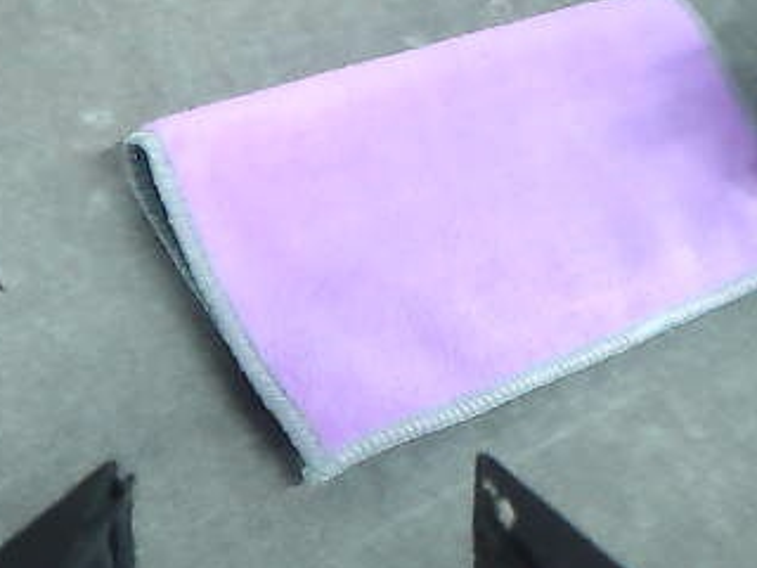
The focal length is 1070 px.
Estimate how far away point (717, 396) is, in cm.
35.4
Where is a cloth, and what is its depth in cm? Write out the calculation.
Pixel: (422, 233)
Edge pixels: (409, 53), (553, 380)
Apparent span = √((553 − 409)² + (380 − 53)²) = 357 px
Actual span ≈ 12.7 cm
Depth = focal length × actual span ÷ apparent span = 1070 × 12.7 ÷ 357 = 38.1 cm
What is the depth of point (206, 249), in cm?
32.1
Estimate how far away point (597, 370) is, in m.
0.348
